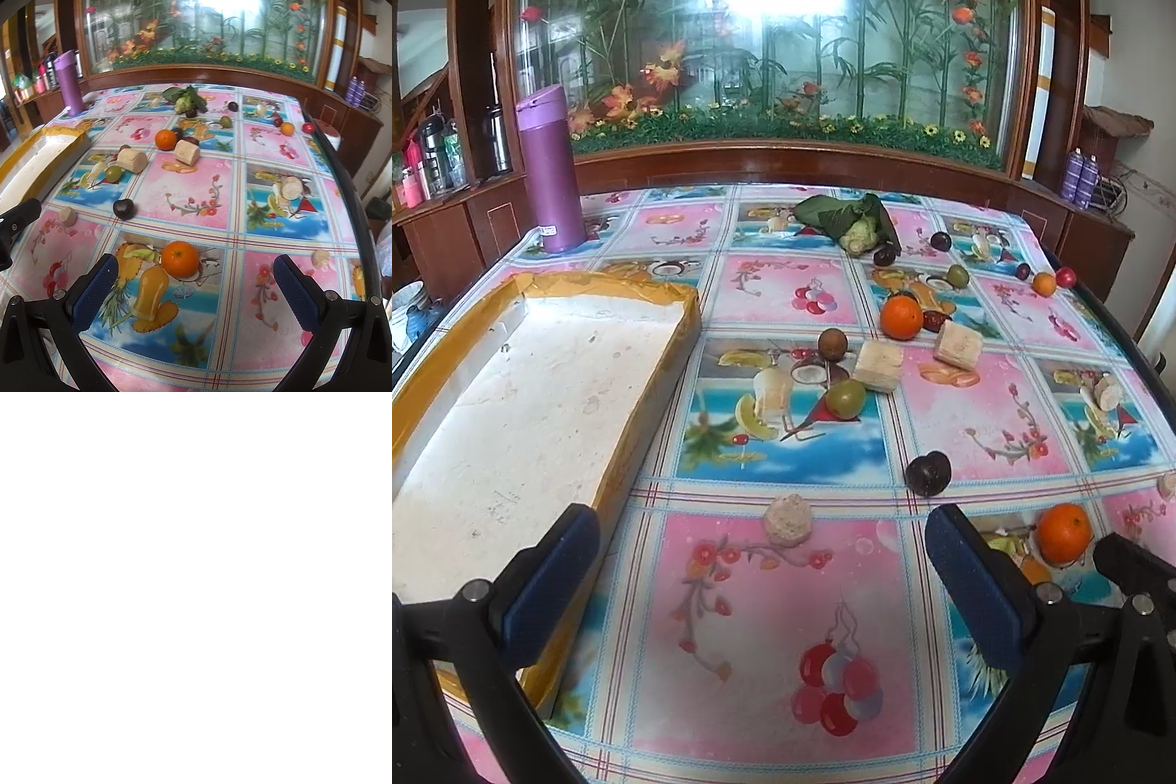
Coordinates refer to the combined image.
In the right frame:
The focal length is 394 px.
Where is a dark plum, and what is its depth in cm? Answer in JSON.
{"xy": [927, 474], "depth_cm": 19.6}
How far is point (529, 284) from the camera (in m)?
0.295
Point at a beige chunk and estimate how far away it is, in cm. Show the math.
Pixel: (788, 519)
Edges: (764, 529), (812, 515)
Apparent span = sqrt((812 - 764)^2 + (529 - 515)^2) = 50 px
Actual span: about 2.4 cm
Distance from the camera = focal length * actual span / apparent span = 394 * 2.4 / 50 = 18.9 cm
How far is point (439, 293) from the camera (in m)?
1.247
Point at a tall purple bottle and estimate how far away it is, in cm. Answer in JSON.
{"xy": [551, 169], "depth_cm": 37.2}
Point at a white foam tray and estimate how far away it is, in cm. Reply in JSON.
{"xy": [664, 362], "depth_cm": 22.6}
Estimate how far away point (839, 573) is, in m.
0.176
